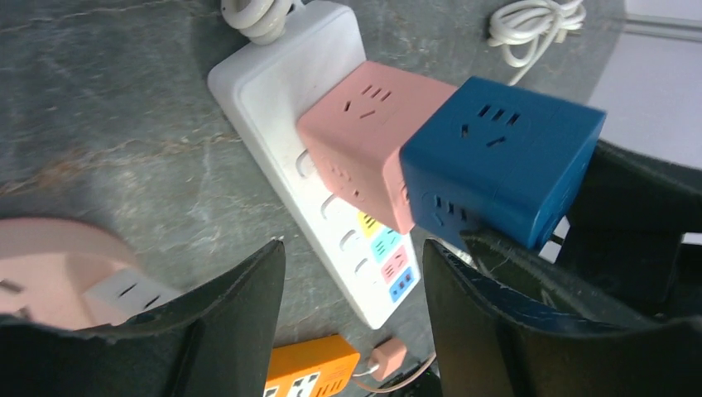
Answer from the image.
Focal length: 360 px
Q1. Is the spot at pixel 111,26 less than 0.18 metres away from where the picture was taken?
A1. yes

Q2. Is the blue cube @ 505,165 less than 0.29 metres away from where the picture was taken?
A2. yes

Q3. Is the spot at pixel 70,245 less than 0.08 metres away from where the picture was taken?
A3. no

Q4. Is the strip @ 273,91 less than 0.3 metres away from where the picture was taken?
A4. yes

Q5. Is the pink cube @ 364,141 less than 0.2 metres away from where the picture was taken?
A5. yes

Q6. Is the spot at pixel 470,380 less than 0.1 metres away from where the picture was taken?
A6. yes

